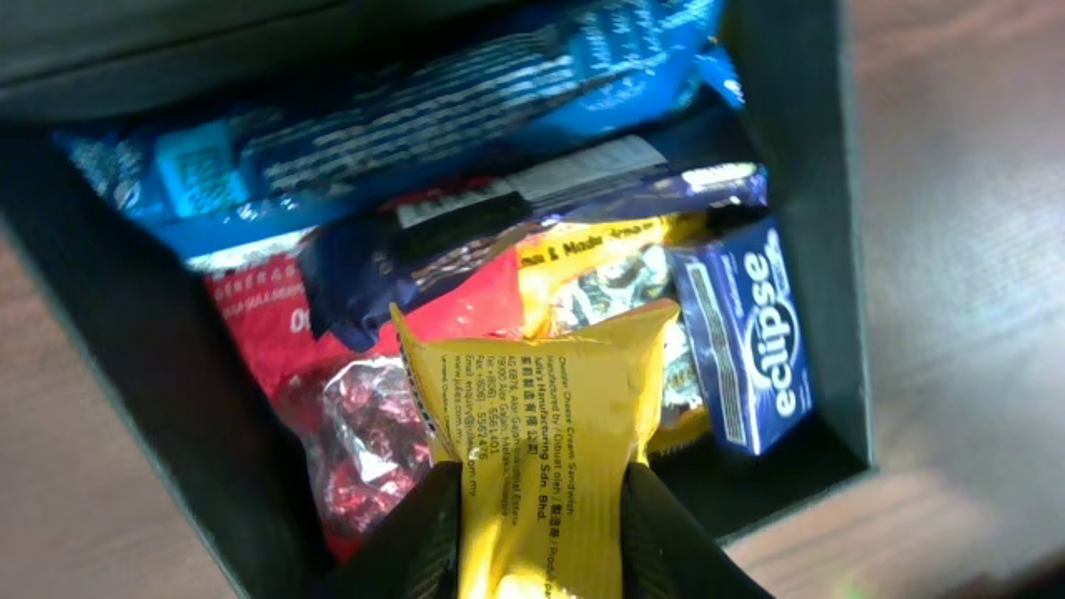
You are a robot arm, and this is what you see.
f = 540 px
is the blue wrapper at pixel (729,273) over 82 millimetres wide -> nope
